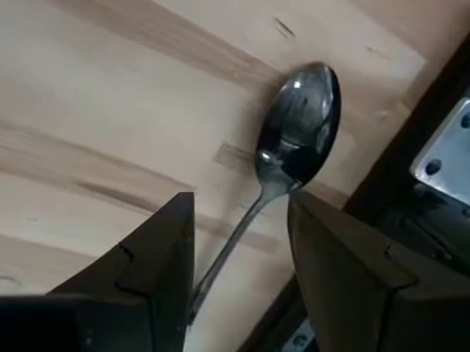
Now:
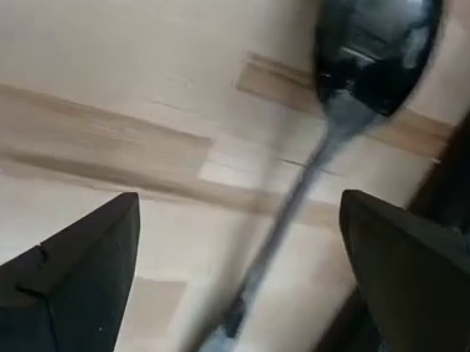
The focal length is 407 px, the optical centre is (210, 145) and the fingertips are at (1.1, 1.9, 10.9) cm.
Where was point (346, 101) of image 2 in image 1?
[278, 172]
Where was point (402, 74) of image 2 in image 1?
[316, 155]
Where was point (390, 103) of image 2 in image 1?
[306, 175]
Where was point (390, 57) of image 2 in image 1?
[309, 143]
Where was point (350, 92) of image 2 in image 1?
[281, 167]
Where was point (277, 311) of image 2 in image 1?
[222, 306]
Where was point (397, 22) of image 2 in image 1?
[313, 122]
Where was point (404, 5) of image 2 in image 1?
[318, 110]
